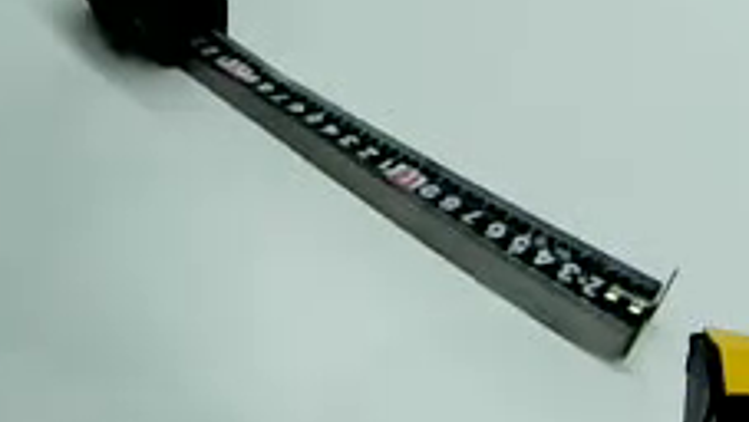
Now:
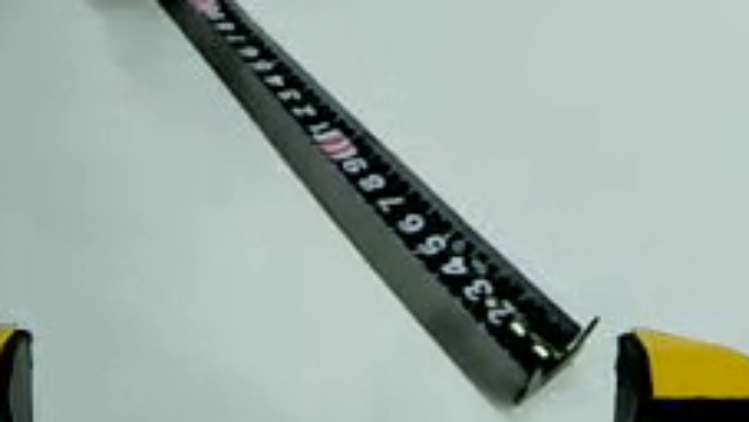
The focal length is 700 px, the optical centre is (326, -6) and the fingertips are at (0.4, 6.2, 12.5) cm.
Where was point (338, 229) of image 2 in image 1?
[429, 249]
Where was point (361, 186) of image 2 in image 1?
[443, 208]
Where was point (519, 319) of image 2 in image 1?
[610, 288]
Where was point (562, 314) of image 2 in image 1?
[643, 276]
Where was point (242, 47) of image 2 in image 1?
[288, 104]
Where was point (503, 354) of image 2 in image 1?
[607, 317]
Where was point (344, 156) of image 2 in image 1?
[418, 185]
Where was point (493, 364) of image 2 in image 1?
[597, 328]
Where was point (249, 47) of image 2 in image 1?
[294, 104]
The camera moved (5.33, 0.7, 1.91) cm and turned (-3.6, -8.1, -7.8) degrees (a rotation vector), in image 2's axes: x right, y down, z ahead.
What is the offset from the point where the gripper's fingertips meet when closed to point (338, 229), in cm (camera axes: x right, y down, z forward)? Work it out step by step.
In image 1: (429, 249)
Lens distortion: noticeable, but triangulation still works here
With the camera's turn undone = (429, 249) rotated by (3.6, 8.1, 7.8) degrees = (496, 225)
Disparity in x = 496 - 338 = 158 px
Pixels from centre = 496 - 326 = 170 px
Depth = (focal length · move right - pixels from centre · move ahead) / disparity = (700 · 5.33 - 170 · 1.91) / 158 = (3731 - 324.7) / 158 = 3406.3 / 158 = 21.6 cm
Right of the camera ≈ 0.4 cm
Down from the camera ≈ 7.5 cm
From the fingertips = (right, down, depth) - fingertips = (0.4, 7.5, 21.6) - (0.4, 6.2, 12.5) = (0.0, 1.3, 9.1) cm
Between the fingers? no
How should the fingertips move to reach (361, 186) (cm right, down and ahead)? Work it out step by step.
In image 1: (443, 208)
Lens distortion: small
With the camera's turn undone = (443, 208) rotated by (3.6, 8.1, 7.8) degrees = (516, 187)
Disparity in x = 516 - 361 = 155 px
Pixels from centre = 516 - 326 = 190 px
Depth = (focal length · move right - pixels from centre · move ahead) / disparity = (700 · 5.33 - 190 · 1.91) / 155 = (3731 - 362.9) / 155 = 3368.1 / 155 = 21.7 cm
Right of the camera = (x - centre x) · depth / focal length = (361 - 326) · 21.7 / 700 = 1.1 cm
Down from the camera = (y - centre y) · depth / focal length = (186 - (-6)) · 21.7 / 700 = 6.0 cm
From the fingertips = (right, down, depth) - fingertips = (1.1, 6.0, 21.7) - (0.4, 6.2, 12.5) = (0.7, -0.2, 9.2) cm
Between the fingers? no
